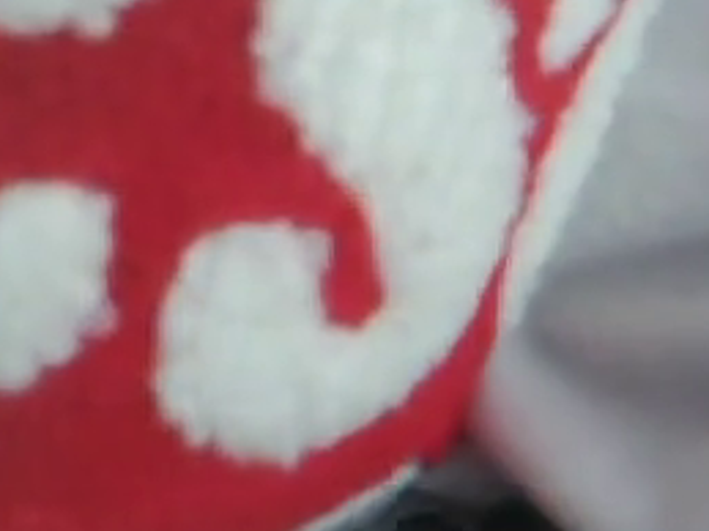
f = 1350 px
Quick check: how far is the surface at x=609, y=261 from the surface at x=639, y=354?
About 0.3 inches apart.
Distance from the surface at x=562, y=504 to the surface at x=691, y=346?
They're about 0.7 inches apart.
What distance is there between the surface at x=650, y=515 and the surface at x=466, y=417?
It's about 0.7 inches.
